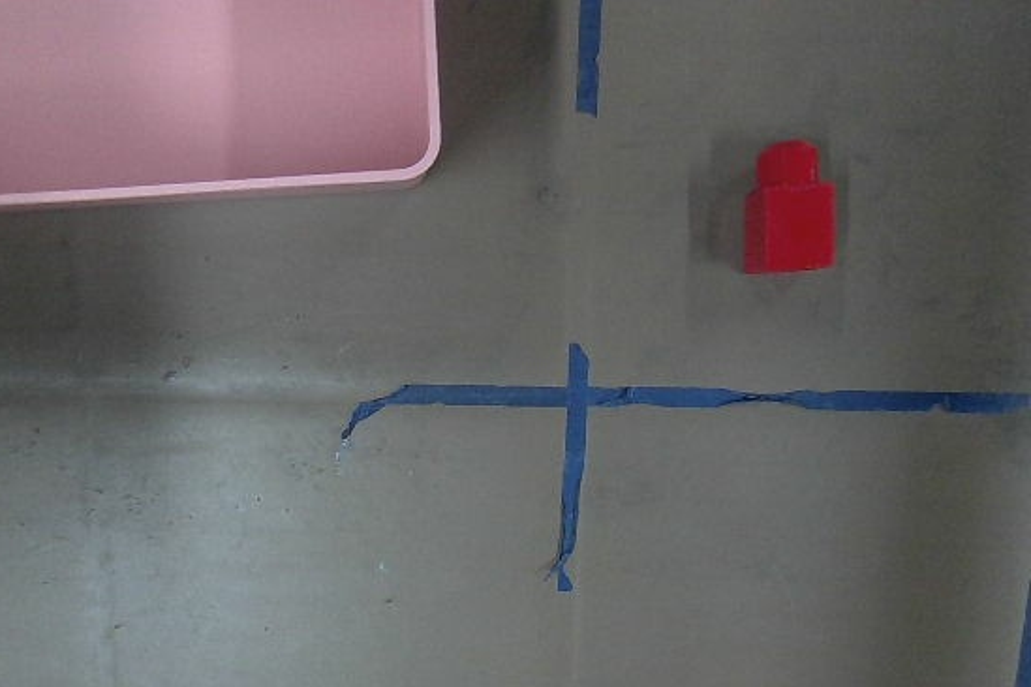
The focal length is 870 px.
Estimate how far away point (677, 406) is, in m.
0.429
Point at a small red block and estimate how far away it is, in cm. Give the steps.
Location: (791, 205)
Edge pixels: (789, 141), (789, 271)
Span in the image = 271 - 141 = 130 px
Physical span ~ 5.8 cm
Depth = focal length * physical span / span in the image = 870 * 5.8 / 130 = 38.8 cm
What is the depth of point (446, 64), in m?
0.404
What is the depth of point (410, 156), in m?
0.411
